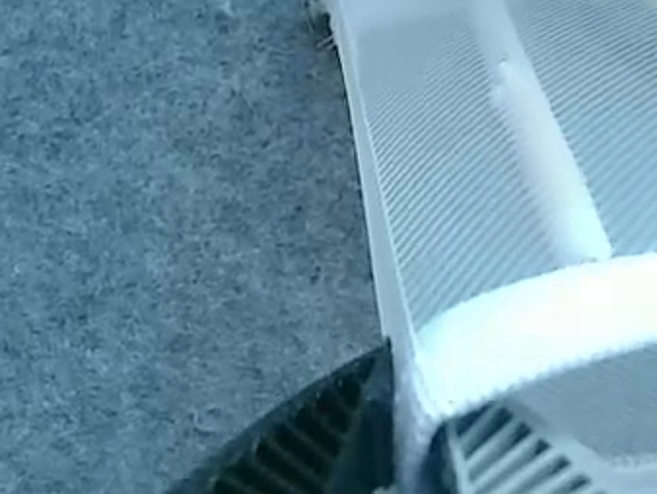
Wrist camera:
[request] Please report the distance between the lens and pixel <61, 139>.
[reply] Approx. 30.3 centimetres
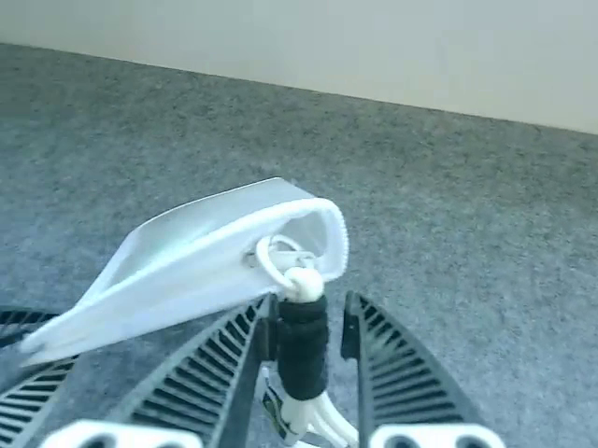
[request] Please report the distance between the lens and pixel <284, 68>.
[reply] Approx. 44.3 centimetres
